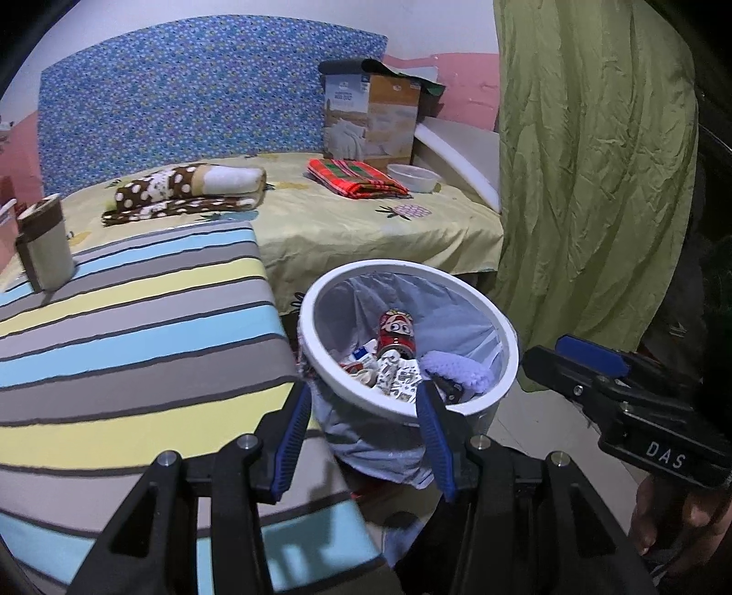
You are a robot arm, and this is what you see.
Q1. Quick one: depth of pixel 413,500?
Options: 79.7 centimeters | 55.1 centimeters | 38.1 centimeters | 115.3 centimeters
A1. 55.1 centimeters

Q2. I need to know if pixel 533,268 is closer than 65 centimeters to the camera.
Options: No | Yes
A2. No

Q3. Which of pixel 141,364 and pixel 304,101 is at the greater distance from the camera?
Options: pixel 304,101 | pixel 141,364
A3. pixel 304,101

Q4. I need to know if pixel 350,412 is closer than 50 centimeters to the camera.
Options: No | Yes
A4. Yes

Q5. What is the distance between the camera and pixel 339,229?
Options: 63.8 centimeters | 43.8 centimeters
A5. 63.8 centimeters

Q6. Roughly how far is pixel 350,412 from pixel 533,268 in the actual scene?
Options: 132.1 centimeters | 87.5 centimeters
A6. 87.5 centimeters

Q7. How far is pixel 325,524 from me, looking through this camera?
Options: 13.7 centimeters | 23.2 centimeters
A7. 13.7 centimeters

